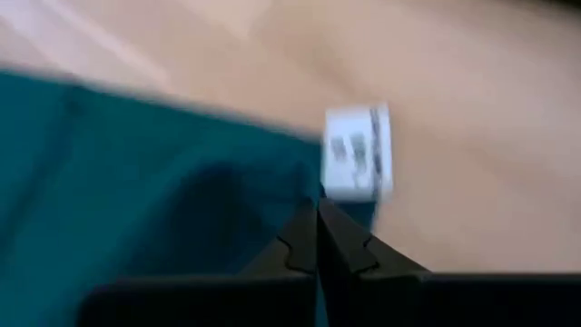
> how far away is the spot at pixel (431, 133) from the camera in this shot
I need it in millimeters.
Close to 160 millimeters.
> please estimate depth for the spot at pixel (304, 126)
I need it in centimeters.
The depth is 17.6 centimeters.
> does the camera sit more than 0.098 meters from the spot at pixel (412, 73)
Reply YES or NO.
YES
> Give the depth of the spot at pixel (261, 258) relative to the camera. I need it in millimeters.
64 millimeters or so.
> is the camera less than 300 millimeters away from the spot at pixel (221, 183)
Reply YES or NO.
YES
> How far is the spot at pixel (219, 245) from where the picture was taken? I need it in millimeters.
It's roughly 165 millimeters from the lens.
